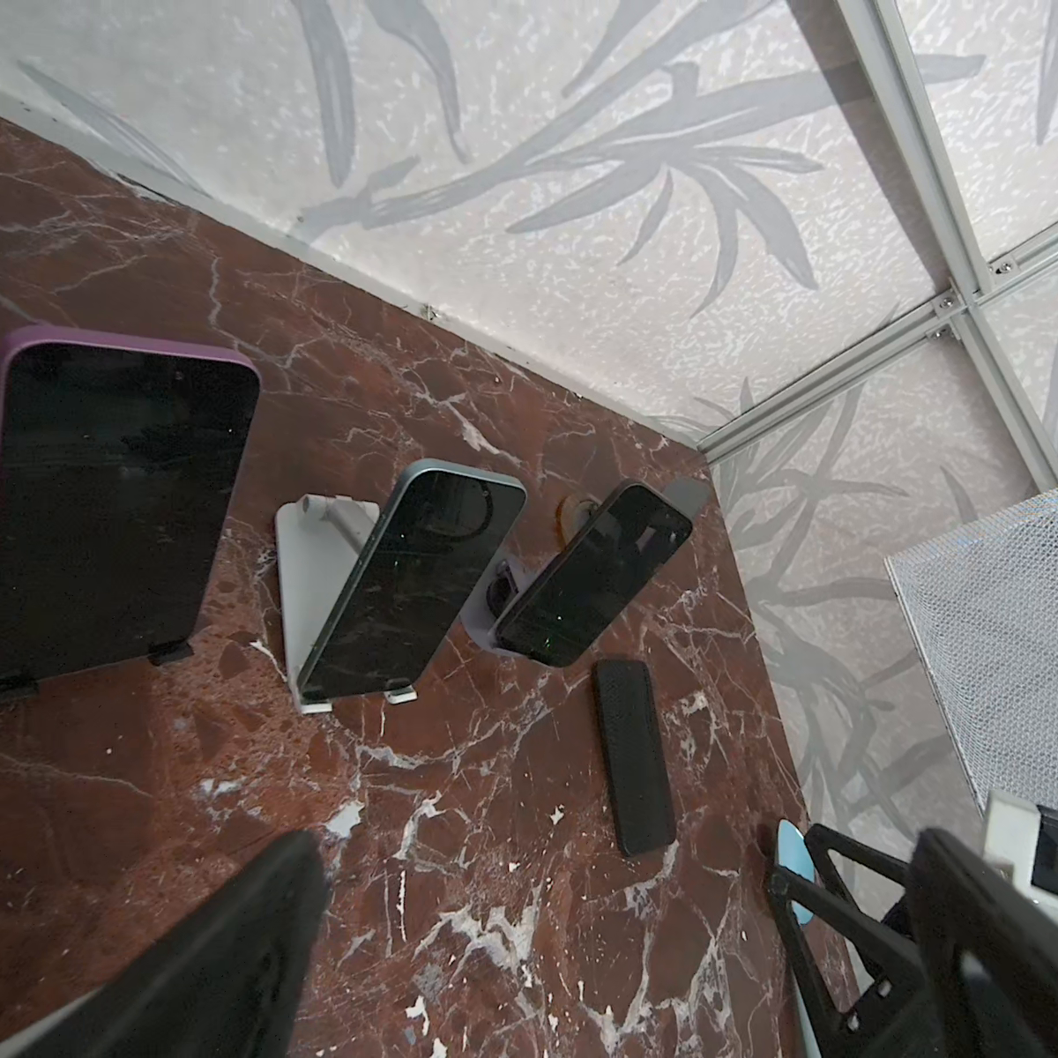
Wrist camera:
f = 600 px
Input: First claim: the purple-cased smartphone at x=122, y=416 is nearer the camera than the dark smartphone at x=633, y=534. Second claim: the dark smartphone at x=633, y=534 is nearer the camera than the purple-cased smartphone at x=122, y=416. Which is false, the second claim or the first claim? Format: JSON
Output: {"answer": "the second claim"}
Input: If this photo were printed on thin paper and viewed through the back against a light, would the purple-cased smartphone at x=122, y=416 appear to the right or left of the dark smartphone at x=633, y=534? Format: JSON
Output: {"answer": "right"}
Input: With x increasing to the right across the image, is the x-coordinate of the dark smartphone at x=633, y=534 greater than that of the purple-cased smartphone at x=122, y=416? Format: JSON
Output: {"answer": "yes"}
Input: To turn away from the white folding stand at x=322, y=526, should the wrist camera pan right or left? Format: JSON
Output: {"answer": "right"}
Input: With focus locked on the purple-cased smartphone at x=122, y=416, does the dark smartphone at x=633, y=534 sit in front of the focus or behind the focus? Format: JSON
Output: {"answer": "behind the focus"}
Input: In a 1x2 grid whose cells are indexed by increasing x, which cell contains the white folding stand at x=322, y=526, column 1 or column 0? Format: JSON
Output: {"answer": "column 0"}
